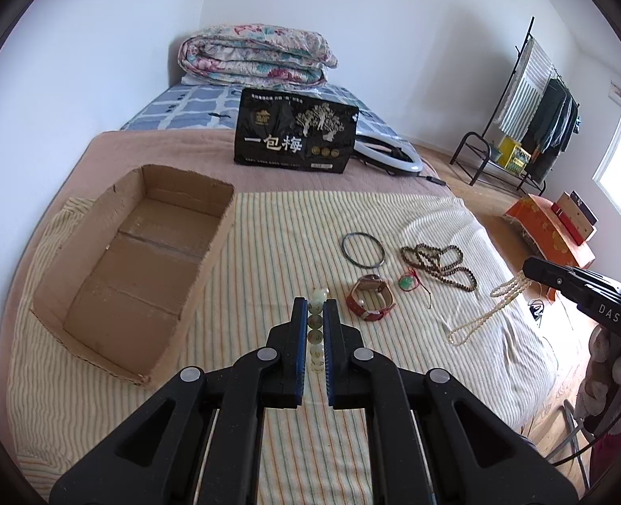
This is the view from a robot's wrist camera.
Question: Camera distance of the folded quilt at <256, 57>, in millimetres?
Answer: 829 mm

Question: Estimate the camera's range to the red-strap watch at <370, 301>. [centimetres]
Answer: 31.0 cm

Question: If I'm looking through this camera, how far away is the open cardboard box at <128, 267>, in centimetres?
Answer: 24.2 cm

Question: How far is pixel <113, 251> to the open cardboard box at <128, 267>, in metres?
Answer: 0.040 m

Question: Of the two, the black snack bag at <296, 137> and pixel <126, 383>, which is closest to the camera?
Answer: pixel <126, 383>

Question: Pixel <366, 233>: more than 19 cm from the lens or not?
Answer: yes

